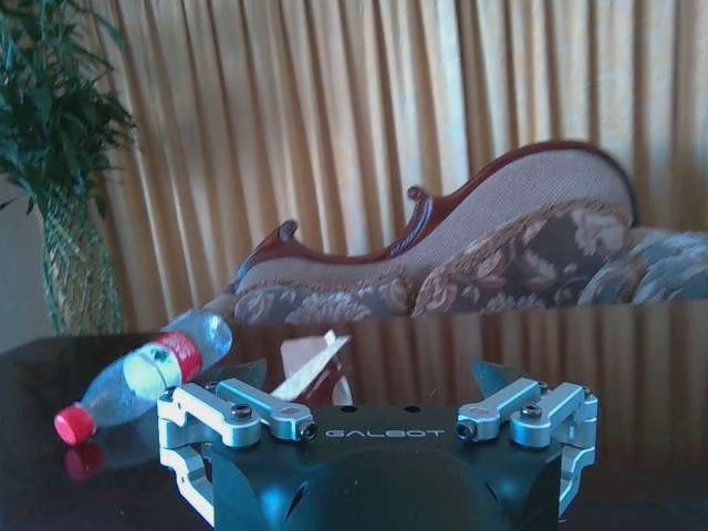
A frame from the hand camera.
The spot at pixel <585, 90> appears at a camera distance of 81.0 inches.
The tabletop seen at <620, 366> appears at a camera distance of 16.5 inches.
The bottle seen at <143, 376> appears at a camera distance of 17.7 inches.
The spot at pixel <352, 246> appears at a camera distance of 94.7 inches.
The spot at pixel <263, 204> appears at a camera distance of 97.2 inches.
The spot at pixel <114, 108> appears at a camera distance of 76.7 inches.
